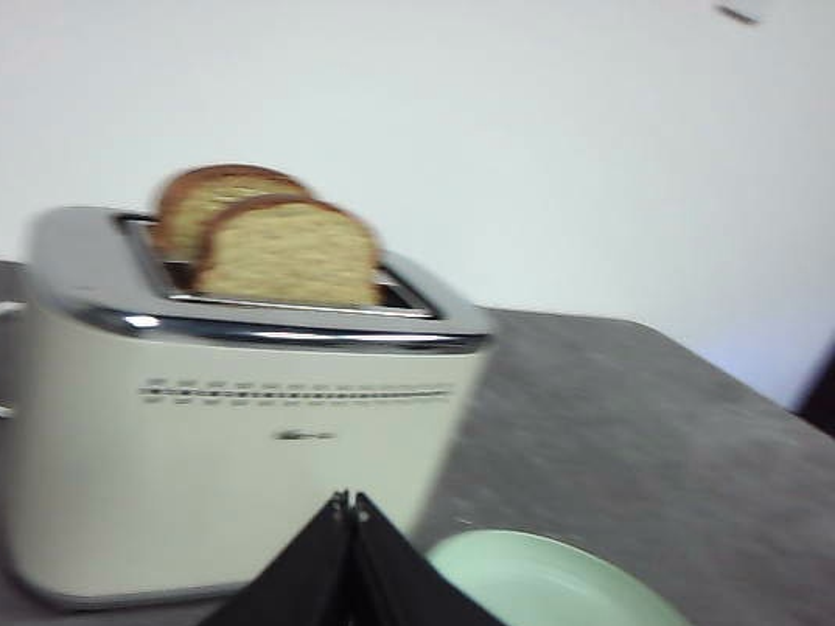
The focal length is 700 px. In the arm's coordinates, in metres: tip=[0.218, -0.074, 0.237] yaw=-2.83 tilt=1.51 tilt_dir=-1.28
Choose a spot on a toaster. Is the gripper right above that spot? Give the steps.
Toaster: at (230, 451)
Going straight down, the gripper lands: below the picture
Error right in the picture ≈ -0.029 m
Error up in the picture ≈ 0.186 m
Picture right, in the arm's axes = (cos(yaw), sin(yaw)) = (cos(-2.83), sin(-2.83)) = (-0.952, -0.307)
Picture up, in the arm's axes = (-sin(yaw), cos(yaw)) = (0.307, -0.952)
Move = error right × picture right + error up × picture up = -0.029 × (-0.952, -0.307) + 0.186 × (0.307, -0.952) = (0.085, -0.168) m
Target = tip + move = (0.218, -0.074) + (0.085, -0.168) = (0.303, -0.242) m
Distance to move = √(0.085² + (-0.168)²) = 0.188 m
Lined up (within 0.02 m)? 0.188 ≥ 0.02, so no
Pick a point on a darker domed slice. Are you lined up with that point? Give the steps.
Darker domed slice: at (207, 188)
Going straight down, the gripper lands: below the picture
Error right in the picture ≈ -0.077 m
Error up in the picture ≈ 0.283 m
Picture right, in the arm's axes = (cos(yaw), sin(yaw)) = (cos(-2.83), sin(-2.83)) = (-0.952, -0.307)
Picture up, in the arm's axes = (-sin(yaw), cos(yaw)) = (0.307, -0.952)
Move = error right × picture right + error up × picture up = -0.077 × (-0.952, -0.307) + 0.283 × (0.307, -0.952) = (0.160, -0.246) m
Target = tip + move = (0.218, -0.074) + (0.160, -0.246) = (0.378, -0.320) m
Distance to move = √(0.160² + (-0.246)²) = 0.293 m
Lined up (within 0.02 m)? 0.293 ≥ 0.02, so no
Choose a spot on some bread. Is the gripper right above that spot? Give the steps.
Bread: at (289, 257)
Going straight down, the gripper lands: below the picture
Error right in the picture ≈ -0.024 m
Error up in the picture ≈ 0.242 m
Picture right, in the arm's axes = (cos(yaw), sin(yaw)) = (cos(-2.83), sin(-2.83)) = (-0.952, -0.307)
Picture up, in the arm's axes = (-sin(yaw), cos(yaw)) = (0.307, -0.952)
Move = error right × picture right + error up × picture up = -0.024 × (-0.952, -0.307) + 0.242 × (0.307, -0.952) = (0.097, -0.223) m
Target = tip + move = (0.218, -0.074) + (0.097, -0.223) = (0.315, -0.297) m
Distance to move = √(0.097² + (-0.223)²) = 0.243 m
Lined up (within 0.02 m)? 0.243 ≥ 0.02, so no
